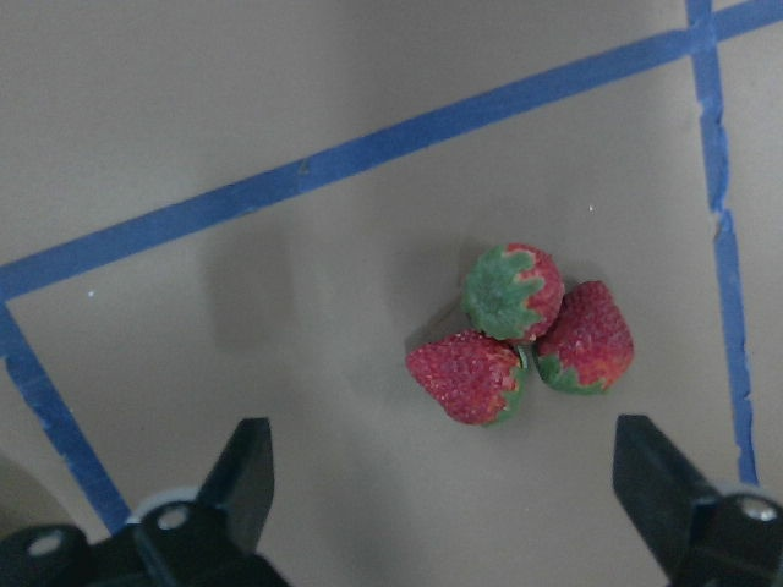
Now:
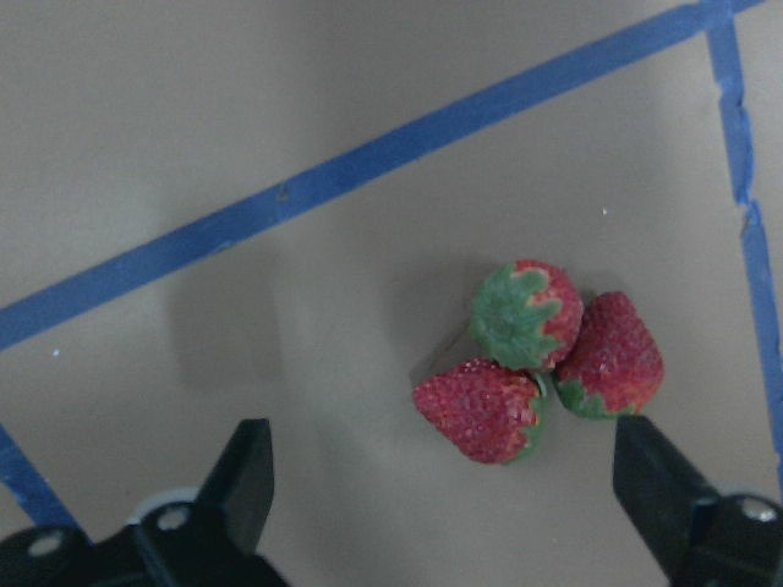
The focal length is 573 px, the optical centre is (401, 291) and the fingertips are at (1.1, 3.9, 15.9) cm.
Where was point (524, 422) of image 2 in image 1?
[504, 387]
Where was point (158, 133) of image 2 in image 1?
[200, 106]
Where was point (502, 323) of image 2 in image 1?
[491, 297]
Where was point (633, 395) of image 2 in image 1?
[603, 371]
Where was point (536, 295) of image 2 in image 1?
[522, 273]
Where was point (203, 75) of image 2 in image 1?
[244, 58]
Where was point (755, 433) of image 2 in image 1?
[718, 424]
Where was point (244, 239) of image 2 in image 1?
[267, 205]
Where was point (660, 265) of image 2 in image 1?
[638, 261]
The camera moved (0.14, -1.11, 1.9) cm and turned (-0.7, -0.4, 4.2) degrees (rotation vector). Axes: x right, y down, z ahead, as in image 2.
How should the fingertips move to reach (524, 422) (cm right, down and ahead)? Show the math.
Match in image 1: (504, 387)
Lens distortion: small
Corrected for the turn = (504, 387) rotated by (0.7, 0.4, -4.2) degrees = (514, 372)
Disparity in y = 372 - 422 = -50 px
Pixels from centre = 372 - 291 = 81 px
Depth = (focal length · move down - pixels from centre · move ahead) / disparity = (573 · (-1.11) - 81 · 1.9) / (-50) = (-636.03 - 153.9) / (-50) = -789.93 / (-50) = 15.8 cm
Right of the camera = (x - centre x) · depth / focal length = (524 - 401) · 15.8 / 573 = 3.4 cm
Down from the camera = (y - centre y) · depth / focal length = (422 - 291) · 15.8 / 573 = 3.6 cm
From the fingertips = (right, down, depth) - fingertips = (3.4, 3.6, 15.8) - (1.1, 3.9, 15.9) = (2.3, -0.3, -0.1) cm
Between the fingers? maybe
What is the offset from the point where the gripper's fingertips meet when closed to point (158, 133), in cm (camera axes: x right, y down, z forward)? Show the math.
Match in image 1: (200, 106)
Lens distortion: small
Corrected for the turn = (200, 106) rotated by (0.7, 0.4, -4.2) degrees = (190, 114)
Disparity in x = 190 - 158 = 32 px
Pixels from centre = 190 - 401 = -211 px
Depth = (focal length · move right - pixels from centre · move ahead) / disparity = (573 · 0.14 - (-211) · 1.9) / 32 = (80.22 - (-400.9)) / 32 = 481.12 / 32 = 15.0 cm
Right of the camera = (x - centre x) · depth / focal length = (158 - 401) · 15.0 / 573 = -6.4 cm
Down from the camera = (y - centre y) · depth / focal length = (133 - 291) · 15.0 / 573 = -4.1 cm
From the fingertips = (right, down, depth) - fingertips = (-6.4, -4.1, 15.0) - (1.1, 3.9, 15.9) = (-7.5, -8.0, -0.9) cm
Between the fingers? no
